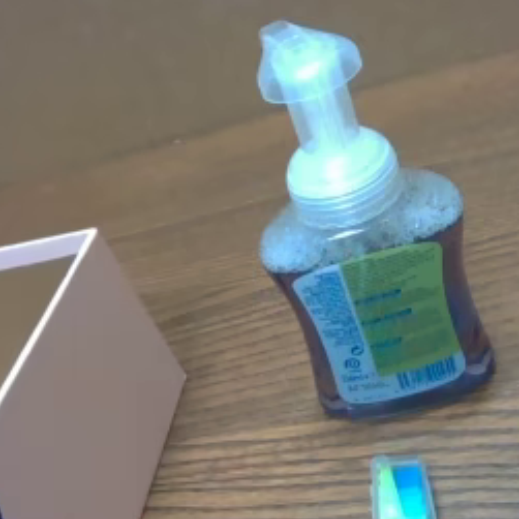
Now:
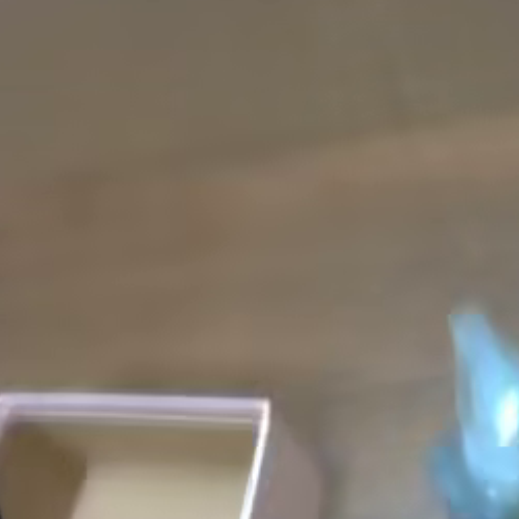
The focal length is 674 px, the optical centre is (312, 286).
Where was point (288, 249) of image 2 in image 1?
[170, 208]
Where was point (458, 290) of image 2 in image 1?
hidden
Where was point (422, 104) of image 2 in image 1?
hidden
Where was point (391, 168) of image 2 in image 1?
[278, 137]
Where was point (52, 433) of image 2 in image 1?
out of view
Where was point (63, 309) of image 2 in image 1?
out of view
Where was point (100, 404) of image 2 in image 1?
out of view
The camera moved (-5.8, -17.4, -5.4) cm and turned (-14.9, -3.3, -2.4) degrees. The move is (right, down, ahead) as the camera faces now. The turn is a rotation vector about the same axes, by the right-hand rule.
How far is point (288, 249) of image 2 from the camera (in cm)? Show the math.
Match in image 1: (170, 208)
Lens distortion: small
Corrected for the turn = (170, 208) rotated by (14.9, 3.3, 2.4) degrees = (209, 17)
Shift in y = 17 − 249 = -232 px
Pixels from centre = 17 − 286 = -269 px
Depth = (focal length × move down − pixels from centre × move ahead) / shift = (674 × (-17.4) − (-269) × (-5.4)) / (-232) = (-11727.6 − 1452.6) / (-232) = -13180.2 / (-232) = 56.8 cm
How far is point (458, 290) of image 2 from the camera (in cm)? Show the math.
Match in image 1: hidden, so can't triangulate
Depth ≈ 49.1 cm
